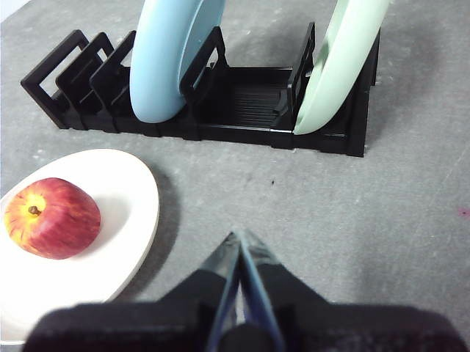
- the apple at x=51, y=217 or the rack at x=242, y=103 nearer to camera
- The apple is in front.
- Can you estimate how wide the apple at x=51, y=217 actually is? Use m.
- Probably around 0.075 m.
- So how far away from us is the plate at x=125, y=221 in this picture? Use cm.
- 33.2 cm, roughly.
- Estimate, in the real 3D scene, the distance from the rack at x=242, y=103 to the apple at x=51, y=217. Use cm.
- Estimated: 23.9 cm.
